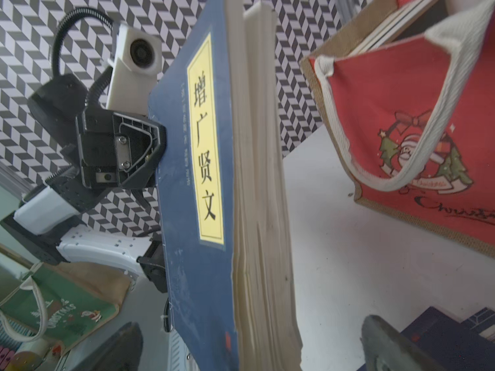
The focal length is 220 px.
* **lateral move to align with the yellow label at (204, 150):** left: 1.5 cm
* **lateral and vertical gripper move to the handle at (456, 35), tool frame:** right: 13.7 cm, then up: 11.5 cm
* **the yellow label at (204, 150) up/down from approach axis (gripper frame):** up: 6.1 cm
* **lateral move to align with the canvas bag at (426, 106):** right: 16.1 cm
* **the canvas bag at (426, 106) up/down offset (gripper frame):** up: 7.5 cm
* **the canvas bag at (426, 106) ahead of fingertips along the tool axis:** 14.2 cm
